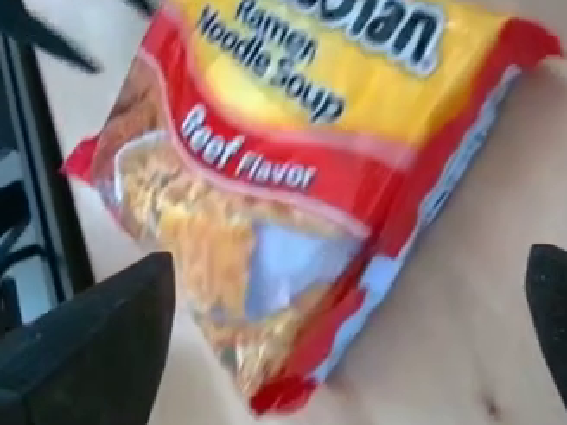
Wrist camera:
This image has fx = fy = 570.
Required end-effector translation to the snack bag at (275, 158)? Measure in centimetres. Just the number. Use signs: + is right and up and forward.
=> (-1.6, +1.2, +3.9)
